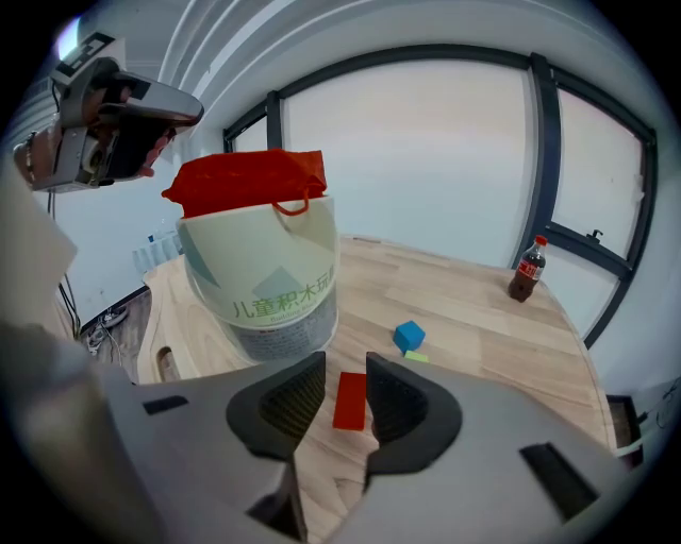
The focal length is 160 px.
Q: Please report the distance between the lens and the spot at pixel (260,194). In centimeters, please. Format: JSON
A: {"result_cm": 9.4}
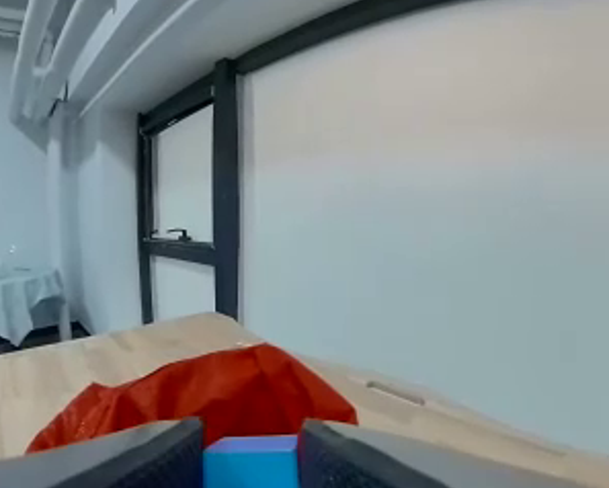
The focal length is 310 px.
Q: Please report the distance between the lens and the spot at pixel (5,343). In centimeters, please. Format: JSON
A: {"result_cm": 168.1}
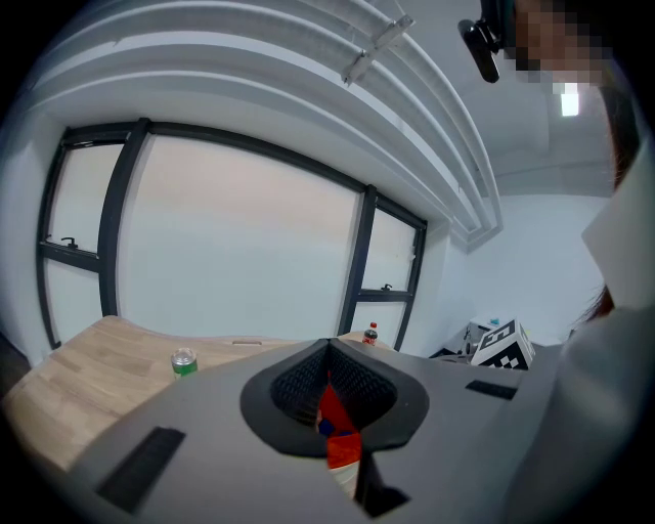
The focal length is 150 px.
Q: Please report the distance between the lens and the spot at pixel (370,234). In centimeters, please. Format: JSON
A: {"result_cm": 119.6}
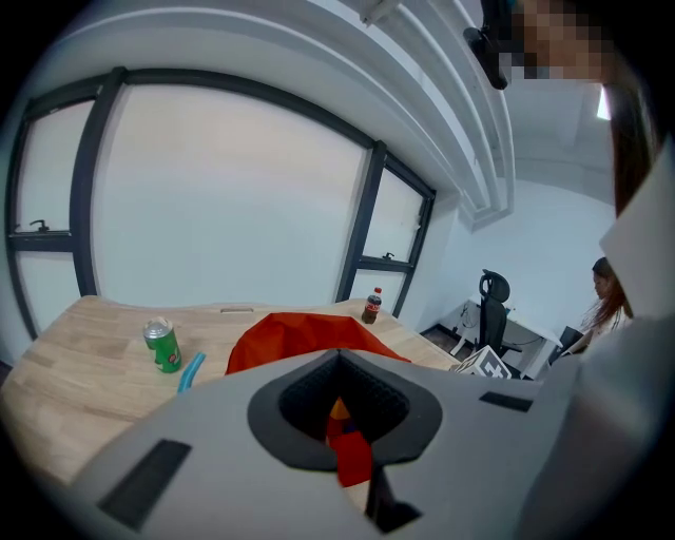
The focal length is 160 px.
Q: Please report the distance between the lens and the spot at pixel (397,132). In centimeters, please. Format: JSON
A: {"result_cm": 75.3}
